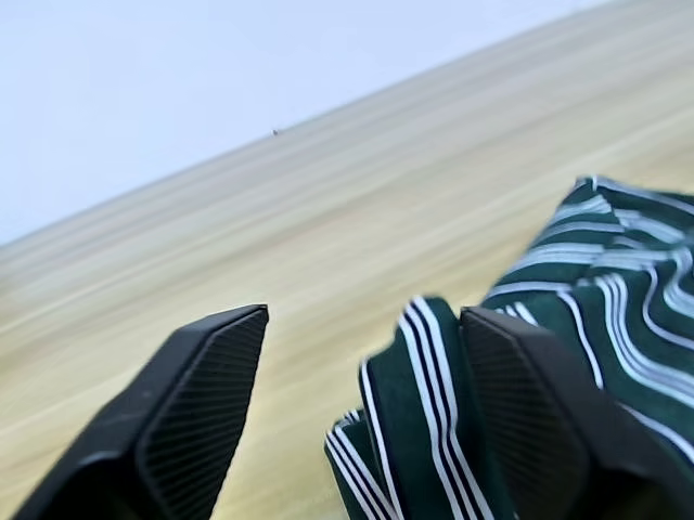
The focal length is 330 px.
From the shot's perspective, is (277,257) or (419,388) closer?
(419,388)

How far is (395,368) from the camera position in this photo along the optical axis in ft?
0.363

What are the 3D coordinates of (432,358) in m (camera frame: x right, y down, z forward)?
(0.026, 0.025, 0.105)

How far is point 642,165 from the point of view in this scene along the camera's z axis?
27.0 centimetres

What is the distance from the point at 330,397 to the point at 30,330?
0.368m

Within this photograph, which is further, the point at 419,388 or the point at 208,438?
the point at 419,388

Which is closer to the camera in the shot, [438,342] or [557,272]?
[438,342]

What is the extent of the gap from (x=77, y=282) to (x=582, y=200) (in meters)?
0.536

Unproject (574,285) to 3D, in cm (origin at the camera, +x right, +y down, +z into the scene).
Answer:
(10.8, 0.2, 16.0)

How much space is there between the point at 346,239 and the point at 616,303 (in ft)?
0.688

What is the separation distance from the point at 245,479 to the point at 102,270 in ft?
1.286

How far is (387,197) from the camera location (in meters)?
0.352

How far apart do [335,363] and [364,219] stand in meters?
0.174

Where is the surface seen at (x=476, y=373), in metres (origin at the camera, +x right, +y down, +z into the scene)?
(0.032, 0.024, 0.085)

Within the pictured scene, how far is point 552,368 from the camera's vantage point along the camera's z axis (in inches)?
2.32

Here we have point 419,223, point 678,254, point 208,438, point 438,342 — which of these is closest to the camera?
point 208,438

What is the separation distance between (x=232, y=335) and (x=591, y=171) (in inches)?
13.02

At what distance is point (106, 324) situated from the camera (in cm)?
31.2

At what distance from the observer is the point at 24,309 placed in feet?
1.299

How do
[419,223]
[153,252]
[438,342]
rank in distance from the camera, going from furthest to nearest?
[153,252] → [419,223] → [438,342]

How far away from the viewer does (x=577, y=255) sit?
0.574ft

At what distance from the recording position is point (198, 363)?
0.064m

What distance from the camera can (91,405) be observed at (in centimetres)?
23.0
